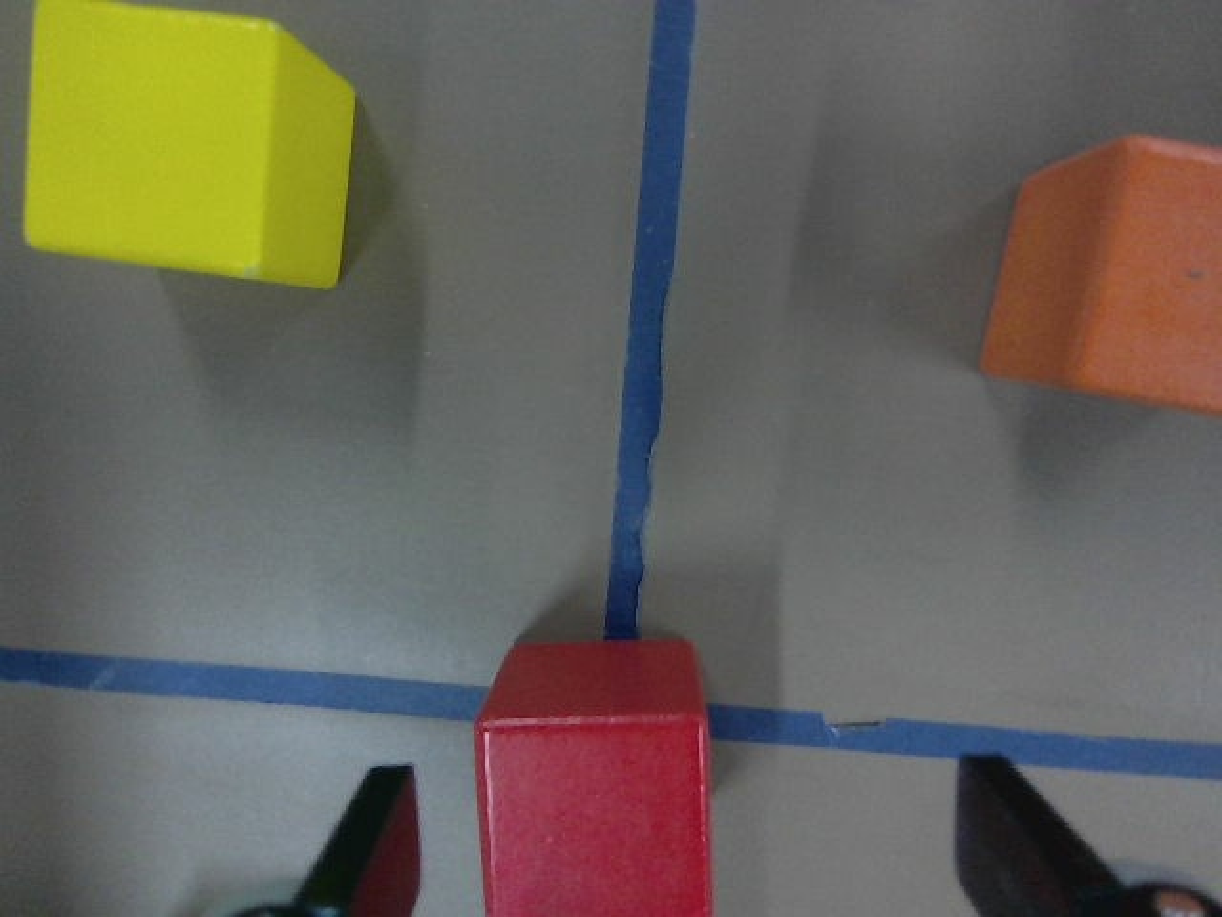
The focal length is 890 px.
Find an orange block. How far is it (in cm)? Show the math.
Pixel: (1117, 277)
Opposite edges: (1099, 393), (1142, 137)
Span in the image = √((1142 - 1099)² + (393 - 137)²) = 260 px
Physical span ≈ 4.8 cm
Depth = focal length · physical span / span in the image = 890 · 4.8 / 260 = 16.4 cm
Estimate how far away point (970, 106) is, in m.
0.209
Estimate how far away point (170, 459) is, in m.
0.227
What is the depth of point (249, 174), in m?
0.174
